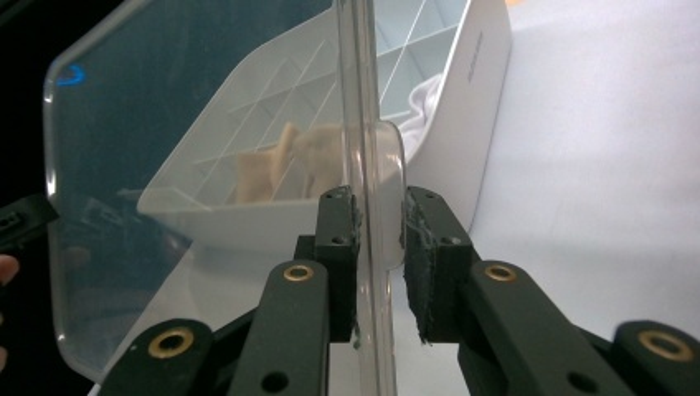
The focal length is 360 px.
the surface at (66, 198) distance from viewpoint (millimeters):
282
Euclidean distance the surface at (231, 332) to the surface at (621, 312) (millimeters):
153
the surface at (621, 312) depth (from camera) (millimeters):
142
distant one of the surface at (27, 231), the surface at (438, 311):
surface at (27, 231)
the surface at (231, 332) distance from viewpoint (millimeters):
64
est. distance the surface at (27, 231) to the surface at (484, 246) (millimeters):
327
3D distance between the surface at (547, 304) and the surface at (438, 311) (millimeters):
22
